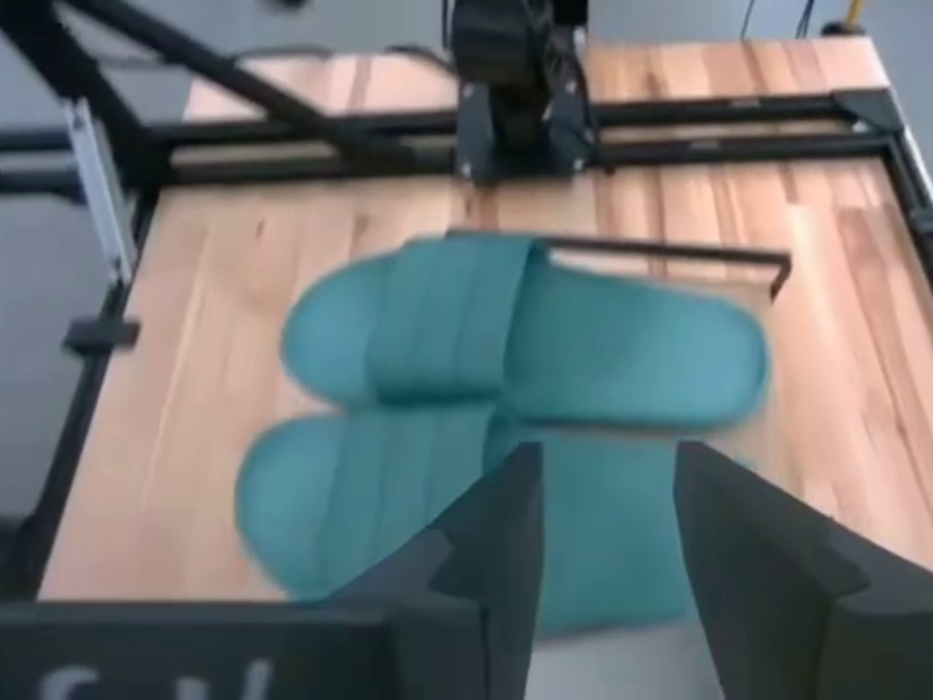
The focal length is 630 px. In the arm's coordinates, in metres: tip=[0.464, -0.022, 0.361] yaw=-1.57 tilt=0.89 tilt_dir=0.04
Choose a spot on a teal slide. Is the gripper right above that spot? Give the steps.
Teal slide: pixel (449, 321)
Where the gripper would land: (603, 619)
Error right in the image ~ -0.071 m
Error up in the image ~ 0.129 m
Image right, in the arm's axes = (cos(yaw), sin(yaw)) = (cos(-1.57), sin(-1.57)) = (0.001, -1.000)
Image up, in the arm's axes = (-sin(yaw), cos(yaw)) = (1.000, 0.001)
Move = error right * image right + error up * image up = -0.071 * (0.001, -1.000) + 0.129 * (1.000, 0.001) = (0.129, 0.071) m
New position = tip + move = (0.464, -0.022) + (0.129, 0.071) = (0.593, 0.049) m
Length of the move = sqrt(0.129**2 + 0.071**2) = 0.147 m
Lined up (within 0.02 m)? 0.147 >= 0.02, so no
